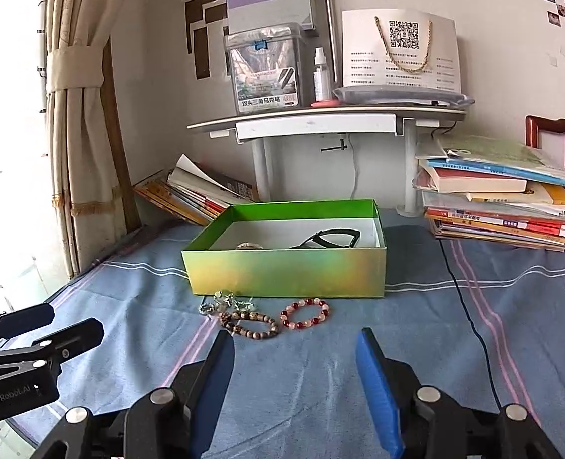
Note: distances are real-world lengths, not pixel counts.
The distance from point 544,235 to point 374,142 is 43.4 centimetres.
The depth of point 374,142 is 69.2 centimetres.
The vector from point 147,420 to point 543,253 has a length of 59.5 centimetres.
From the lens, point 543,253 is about 39.7 centimetres away.
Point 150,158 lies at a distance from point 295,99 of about 43.7 centimetres.
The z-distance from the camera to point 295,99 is 56.2 centimetres.
